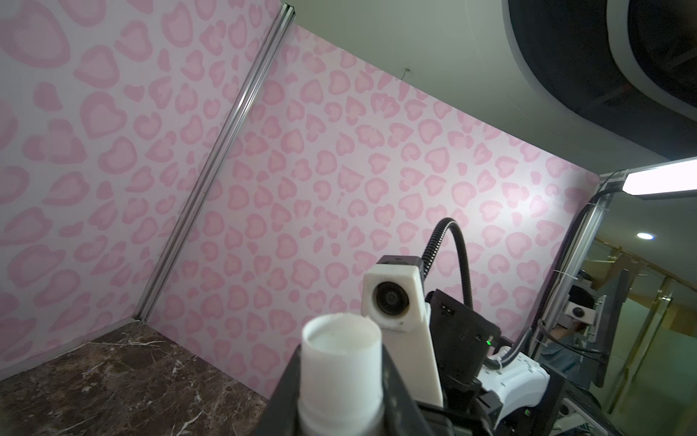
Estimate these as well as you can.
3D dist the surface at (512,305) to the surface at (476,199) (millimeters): 302
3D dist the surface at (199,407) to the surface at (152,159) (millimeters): 527
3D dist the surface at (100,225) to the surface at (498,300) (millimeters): 993
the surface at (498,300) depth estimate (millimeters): 701
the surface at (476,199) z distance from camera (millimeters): 718
